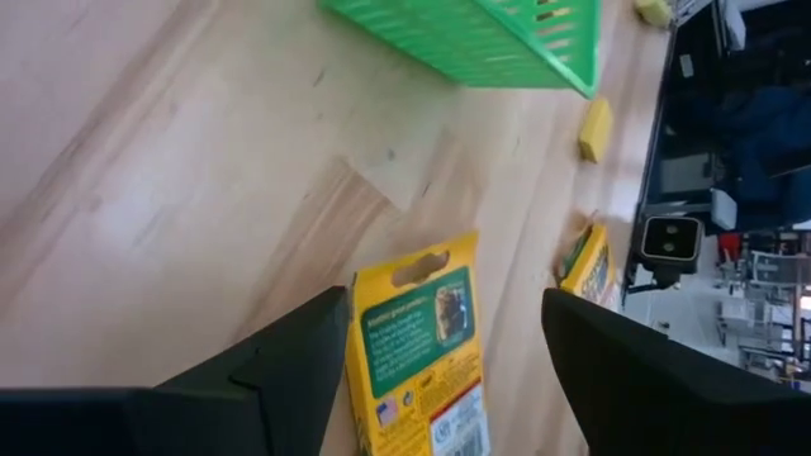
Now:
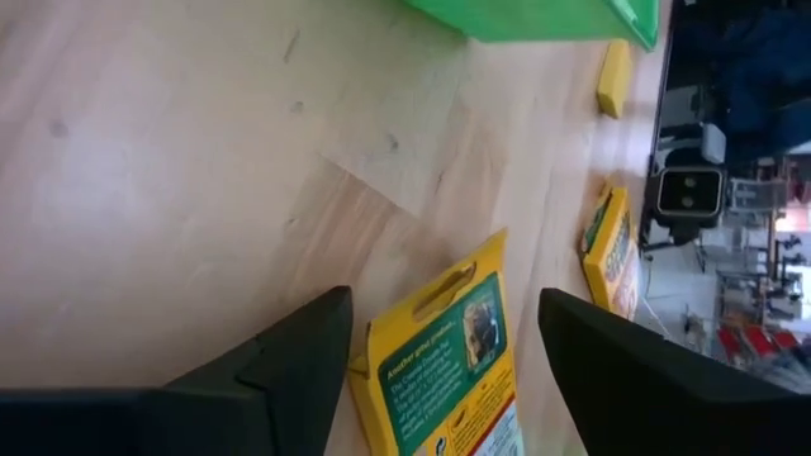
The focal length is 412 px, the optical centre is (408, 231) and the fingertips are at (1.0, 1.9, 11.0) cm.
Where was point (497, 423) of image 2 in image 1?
[462, 398]
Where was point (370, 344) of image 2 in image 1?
[356, 291]
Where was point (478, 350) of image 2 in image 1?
[447, 327]
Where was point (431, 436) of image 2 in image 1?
[400, 386]
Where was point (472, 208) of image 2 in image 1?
[452, 216]
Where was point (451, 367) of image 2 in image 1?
[422, 334]
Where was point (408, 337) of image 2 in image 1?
[387, 297]
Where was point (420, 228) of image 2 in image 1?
[406, 223]
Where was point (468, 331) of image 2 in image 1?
[439, 309]
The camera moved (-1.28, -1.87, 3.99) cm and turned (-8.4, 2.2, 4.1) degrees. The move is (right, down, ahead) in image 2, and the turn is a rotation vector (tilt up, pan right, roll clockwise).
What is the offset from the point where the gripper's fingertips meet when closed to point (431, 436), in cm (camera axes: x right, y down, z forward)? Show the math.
In image 1: (400, 386)
Lens distortion: small
With the camera's turn undone = (400, 386) rotated by (8.4, -2.2, -4.1) degrees = (393, 321)
Shift in y = 321 - 436 = -115 px
Pixels from centre = 321 - 231 = 90 px
Depth = (focal length * move down - pixels from centre * move ahead) / shift = (412 * (-1.87) - 90 * 3.99) / (-115) = (-770.44 - 359.1) / (-115) = -1129.54 / (-115) = 9.8 cm
Right of the camera = (x - centre x) * depth / focal length = (431 - 408) * 9.8 / 412 = 0.5 cm
Down from the camera = (y - centre y) * depth / focal length = (436 - 231) * 9.8 / 412 = 4.9 cm
From the fingertips = (right, down, depth) - fingertips = (0.5, 4.9, 9.8) - (1.0, 1.9, 11.0) = (-0.5, 3.0, -1.2) cm
Between the fingers? no
